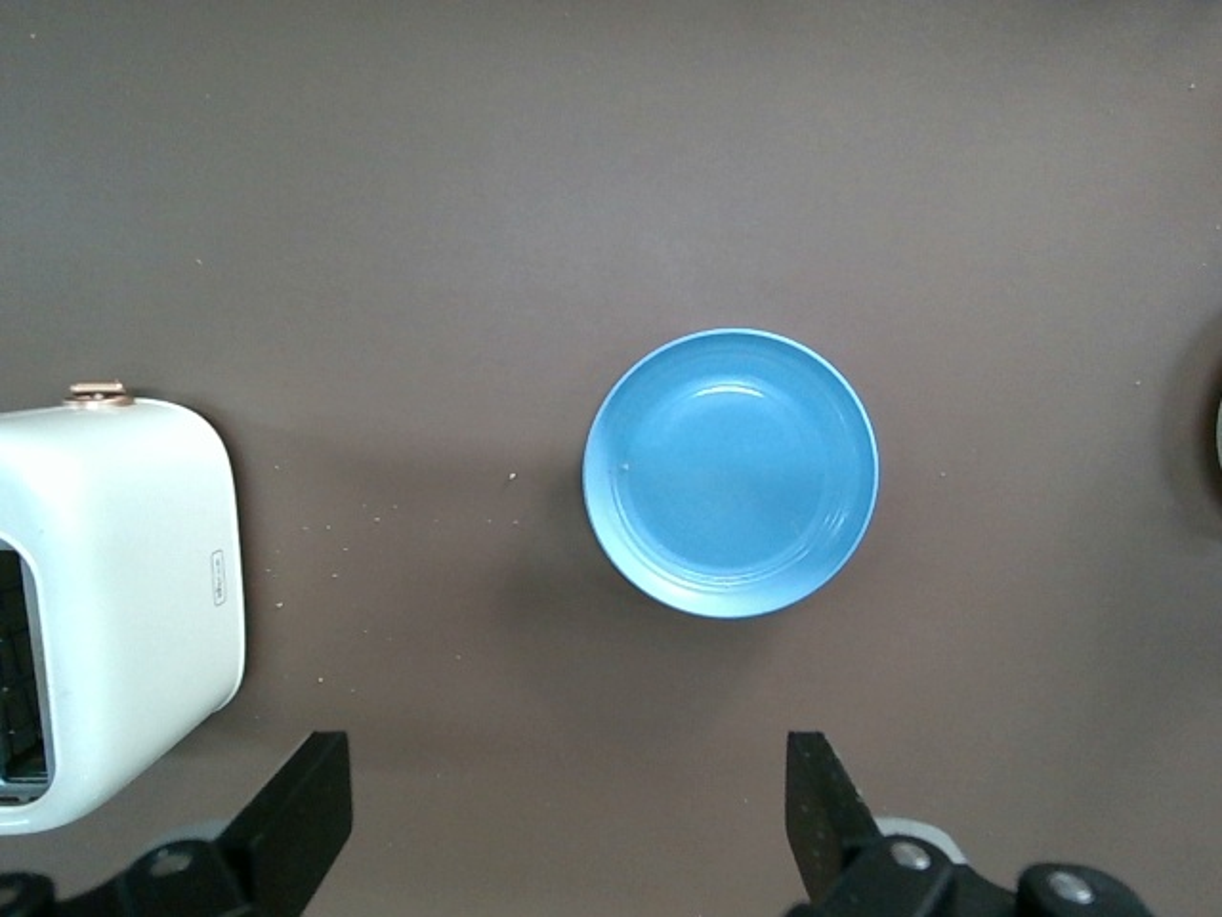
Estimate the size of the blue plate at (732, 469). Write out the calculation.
Physical size: about 19.7 cm
Opposite edges: (626, 577), (834, 369)
Size in the image = sqrt((834 - 626)^2 + (577 - 369)^2) = 294 px
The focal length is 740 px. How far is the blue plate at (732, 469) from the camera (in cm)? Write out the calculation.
Depth = focal length * physical size / size in the image = 740 * 19.7 / 294 = 49.6 cm
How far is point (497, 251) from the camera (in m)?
0.499
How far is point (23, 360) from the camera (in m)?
0.513
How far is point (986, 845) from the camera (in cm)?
56.9
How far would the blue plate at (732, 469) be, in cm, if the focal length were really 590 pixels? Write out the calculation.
Depth = focal length * physical size / size in the image = 590 * 19.7 / 294 = 39.5 cm
